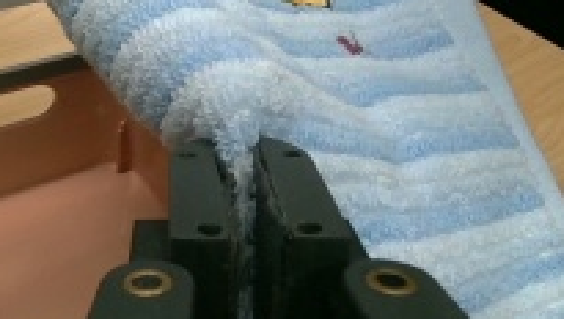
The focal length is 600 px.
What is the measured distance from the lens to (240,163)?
0.363 feet

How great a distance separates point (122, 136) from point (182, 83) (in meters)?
0.26

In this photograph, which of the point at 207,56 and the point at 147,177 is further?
the point at 147,177

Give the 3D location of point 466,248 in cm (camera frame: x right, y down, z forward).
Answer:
(4.6, 2.3, 16.4)

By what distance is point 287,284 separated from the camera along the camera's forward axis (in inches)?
3.17

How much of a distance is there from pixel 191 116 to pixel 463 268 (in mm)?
85

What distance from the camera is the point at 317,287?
8.1 centimetres

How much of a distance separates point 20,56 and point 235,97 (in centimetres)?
39.1

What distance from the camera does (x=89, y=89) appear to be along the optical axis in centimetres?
33.4

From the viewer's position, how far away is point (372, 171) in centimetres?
15.6

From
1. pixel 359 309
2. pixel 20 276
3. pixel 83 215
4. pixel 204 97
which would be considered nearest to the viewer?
pixel 359 309

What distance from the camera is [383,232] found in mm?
148

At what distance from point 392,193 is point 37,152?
250 millimetres

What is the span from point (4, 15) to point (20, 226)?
0.797 feet

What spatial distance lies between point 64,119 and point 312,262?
0.29 metres

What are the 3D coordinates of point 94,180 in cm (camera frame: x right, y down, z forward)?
(-11.9, 1.3, 36.6)

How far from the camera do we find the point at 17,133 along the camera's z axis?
1.058ft

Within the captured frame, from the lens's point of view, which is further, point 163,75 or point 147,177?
point 147,177

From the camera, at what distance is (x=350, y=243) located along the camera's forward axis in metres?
0.08

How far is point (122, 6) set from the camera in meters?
0.12

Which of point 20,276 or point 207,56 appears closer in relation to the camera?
point 207,56

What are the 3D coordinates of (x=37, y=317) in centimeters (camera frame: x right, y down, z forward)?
(-12.6, 8.3, 29.3)

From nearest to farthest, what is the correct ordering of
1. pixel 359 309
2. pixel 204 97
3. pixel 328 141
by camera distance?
1. pixel 359 309
2. pixel 204 97
3. pixel 328 141
